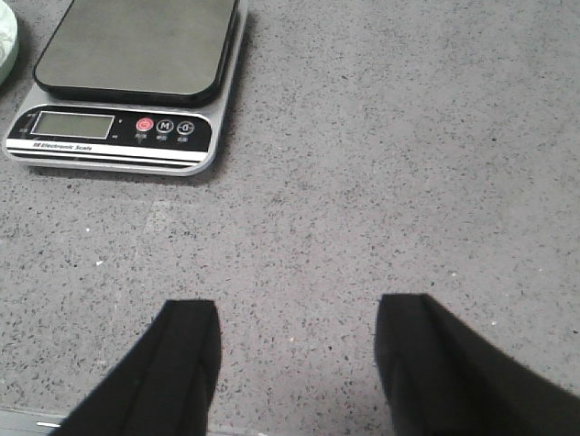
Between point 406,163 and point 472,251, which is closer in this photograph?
point 472,251

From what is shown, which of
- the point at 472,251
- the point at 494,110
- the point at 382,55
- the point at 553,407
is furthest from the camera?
the point at 382,55

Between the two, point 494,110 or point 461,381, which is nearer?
point 461,381

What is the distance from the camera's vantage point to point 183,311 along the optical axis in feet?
0.32

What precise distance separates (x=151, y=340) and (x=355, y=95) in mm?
311

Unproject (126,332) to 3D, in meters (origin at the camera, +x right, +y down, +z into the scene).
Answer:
(-0.093, 0.066, 0.261)

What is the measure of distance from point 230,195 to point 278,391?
0.434ft

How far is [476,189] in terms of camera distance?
31.2 centimetres

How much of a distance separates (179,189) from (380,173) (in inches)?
5.61

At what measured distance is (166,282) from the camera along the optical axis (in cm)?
27.8

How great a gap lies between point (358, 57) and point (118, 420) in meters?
0.37

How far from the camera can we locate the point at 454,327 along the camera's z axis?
0.292 feet

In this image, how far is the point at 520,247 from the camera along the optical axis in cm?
28.8

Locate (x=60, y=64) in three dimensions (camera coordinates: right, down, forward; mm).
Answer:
(-169, -112, 331)

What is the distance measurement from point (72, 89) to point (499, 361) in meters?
0.33

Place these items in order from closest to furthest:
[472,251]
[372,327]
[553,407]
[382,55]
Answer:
1. [553,407]
2. [372,327]
3. [472,251]
4. [382,55]

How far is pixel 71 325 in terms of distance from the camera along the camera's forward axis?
0.867 feet

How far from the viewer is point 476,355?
7.9 centimetres

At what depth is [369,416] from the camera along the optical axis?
0.24 m

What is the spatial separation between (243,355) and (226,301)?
0.03 metres

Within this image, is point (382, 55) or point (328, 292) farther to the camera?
point (382, 55)

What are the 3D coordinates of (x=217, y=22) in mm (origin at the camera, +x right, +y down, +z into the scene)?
(-57, -155, 356)

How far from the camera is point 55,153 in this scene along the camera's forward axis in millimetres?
305
